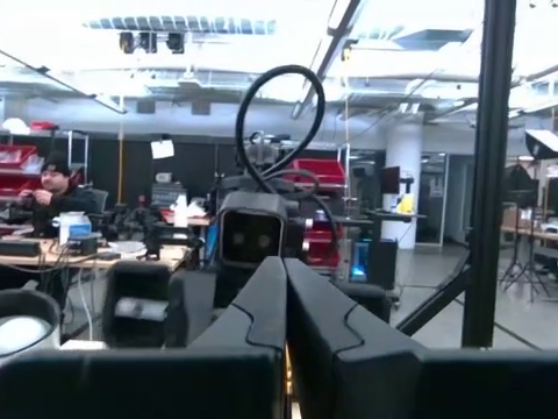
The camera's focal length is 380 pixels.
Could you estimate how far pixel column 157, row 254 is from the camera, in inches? 79.3 inches.
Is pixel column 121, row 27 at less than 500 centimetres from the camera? Yes.
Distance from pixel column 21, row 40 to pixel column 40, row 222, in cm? 245.1 centimetres.
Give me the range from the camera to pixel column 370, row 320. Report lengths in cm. 6.9 centimetres.
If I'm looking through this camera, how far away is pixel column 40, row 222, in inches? 89.1 inches.
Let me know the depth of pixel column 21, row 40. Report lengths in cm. 356.2 centimetres.
